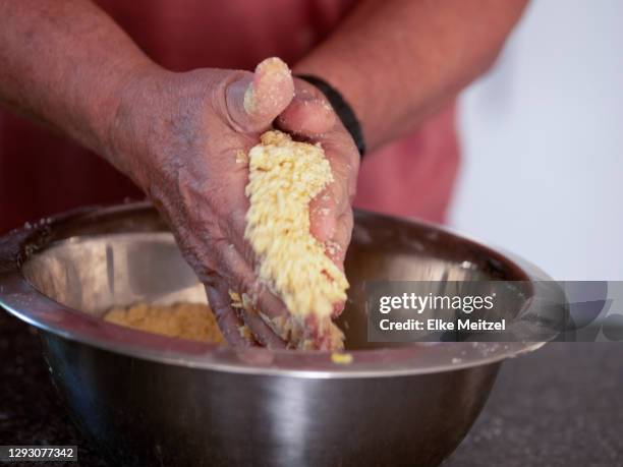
How far is the point at (x=137, y=16) from where the picture was taken (centimeters)?
99.3

Please give distance of the point at (x=85, y=188) from the bowl interior at (x=169, y=279). (Unit: centimeters)
21.6

How far away does the point at (x=85, y=188) sit from the point where this was shot (centimeters)?
103.5

Between the crumbly dough at (x=291, y=233) and the bowl interior, what's closest to the camera?
crumbly dough

How far from the breadcrumb mixture in bowl at (x=170, y=320) is the crumbly dough at (x=291, y=233) (centimeters)?
16.1

Estimate the real-world distance between the point at (x=137, y=16) and the point at (x=315, y=224). (Unit: centimeters)
36.2

Need depth of the breadcrumb mixture in bowl from the camera. (Unit: centimeters)
81.8

From where the camera stands, is the point at (x=315, y=224) or the point at (x=206, y=326) closer?
point at (x=315, y=224)

